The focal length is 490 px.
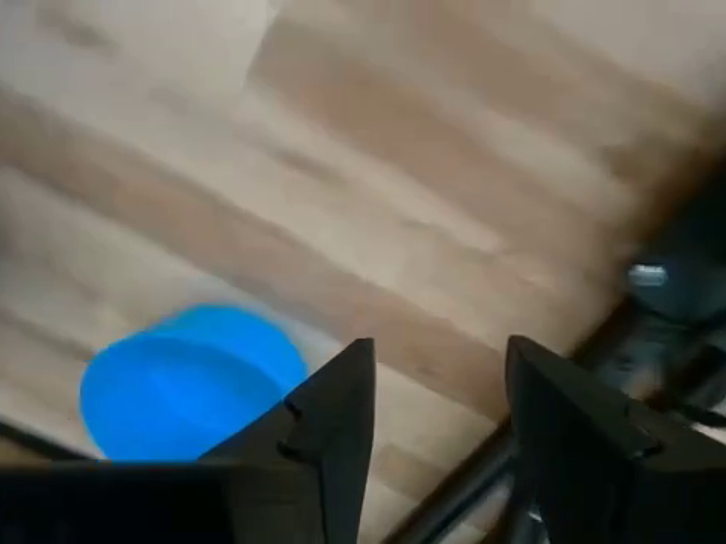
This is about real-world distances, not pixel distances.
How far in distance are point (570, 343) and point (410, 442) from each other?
0.11m

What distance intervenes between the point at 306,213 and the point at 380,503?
0.21m

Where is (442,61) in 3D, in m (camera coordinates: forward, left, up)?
(0.194, -0.032, 0.085)

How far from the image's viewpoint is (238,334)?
0.24 m

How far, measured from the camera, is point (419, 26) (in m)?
0.19

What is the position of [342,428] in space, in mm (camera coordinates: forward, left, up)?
(69, 3, -22)

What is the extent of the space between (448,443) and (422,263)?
0.12 m

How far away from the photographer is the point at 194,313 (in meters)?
0.26

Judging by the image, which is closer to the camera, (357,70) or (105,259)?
(357,70)

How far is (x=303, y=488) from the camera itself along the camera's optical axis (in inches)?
2.07

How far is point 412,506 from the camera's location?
12.74 inches

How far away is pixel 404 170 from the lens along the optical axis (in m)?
0.22

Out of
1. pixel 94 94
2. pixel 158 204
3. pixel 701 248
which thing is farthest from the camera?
pixel 158 204

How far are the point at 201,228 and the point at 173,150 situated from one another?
39 mm

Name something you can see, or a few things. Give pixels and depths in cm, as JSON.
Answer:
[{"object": "blue bowl", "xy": [186, 377], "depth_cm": 26.4}]

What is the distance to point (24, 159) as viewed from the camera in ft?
0.80

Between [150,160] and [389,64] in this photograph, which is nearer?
[389,64]

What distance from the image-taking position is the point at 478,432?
28.4 cm
